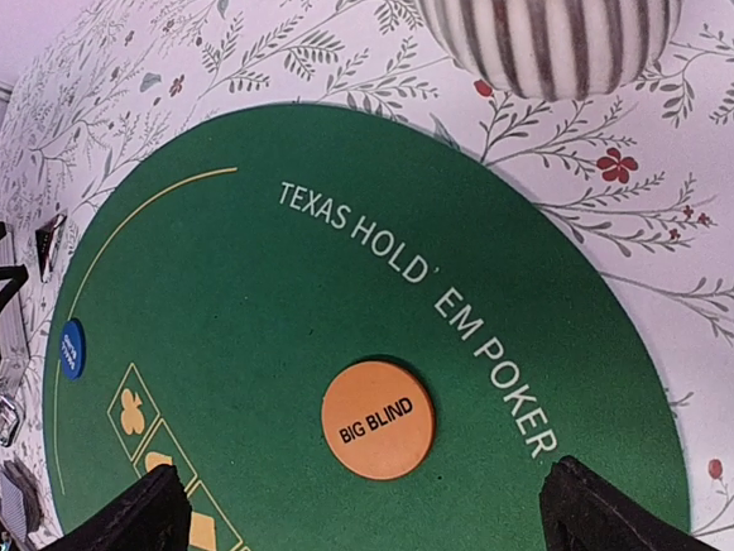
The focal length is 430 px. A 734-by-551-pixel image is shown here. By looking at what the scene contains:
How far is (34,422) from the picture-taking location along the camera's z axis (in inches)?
13.21

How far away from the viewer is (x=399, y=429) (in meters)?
0.157

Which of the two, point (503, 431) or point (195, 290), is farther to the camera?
point (195, 290)

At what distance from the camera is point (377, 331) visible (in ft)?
0.561

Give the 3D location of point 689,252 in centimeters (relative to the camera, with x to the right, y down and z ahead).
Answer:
(11.3, -0.8, 12.1)

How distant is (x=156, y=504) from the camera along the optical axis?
0.261 feet

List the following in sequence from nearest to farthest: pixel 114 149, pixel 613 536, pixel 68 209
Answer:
pixel 613 536
pixel 114 149
pixel 68 209

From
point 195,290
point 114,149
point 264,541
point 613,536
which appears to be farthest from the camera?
point 114,149

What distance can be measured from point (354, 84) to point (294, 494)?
0.195 meters

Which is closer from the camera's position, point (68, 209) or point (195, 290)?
point (195, 290)

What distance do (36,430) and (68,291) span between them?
175mm

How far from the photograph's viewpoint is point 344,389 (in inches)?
6.75

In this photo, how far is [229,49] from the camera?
0.798 feet

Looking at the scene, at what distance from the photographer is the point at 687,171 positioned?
0.123 metres

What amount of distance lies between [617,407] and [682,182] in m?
0.083

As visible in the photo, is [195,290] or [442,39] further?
[195,290]

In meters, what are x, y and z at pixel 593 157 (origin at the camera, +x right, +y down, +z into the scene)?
(0.084, -0.043, 0.141)

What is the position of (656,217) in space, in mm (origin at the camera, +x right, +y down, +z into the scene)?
(103, -20, 128)

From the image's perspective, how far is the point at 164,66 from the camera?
27.9cm

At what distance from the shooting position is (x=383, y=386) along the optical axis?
6.44 inches

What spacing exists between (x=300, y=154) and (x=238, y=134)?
5.0cm

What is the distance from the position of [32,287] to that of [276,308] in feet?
1.141

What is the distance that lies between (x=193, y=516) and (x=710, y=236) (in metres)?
0.283
